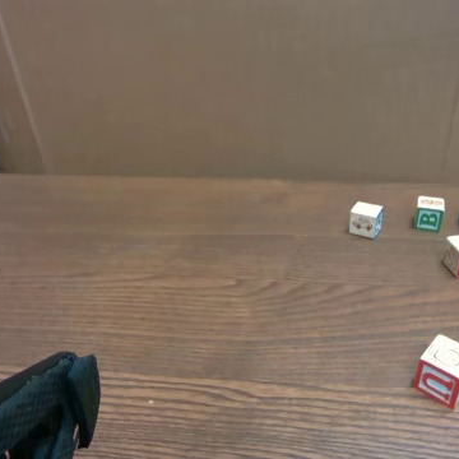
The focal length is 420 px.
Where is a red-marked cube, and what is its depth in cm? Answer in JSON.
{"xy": [446, 371], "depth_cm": 27.1}
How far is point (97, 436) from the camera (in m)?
0.265
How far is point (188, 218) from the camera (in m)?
0.526
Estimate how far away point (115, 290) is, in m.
0.399
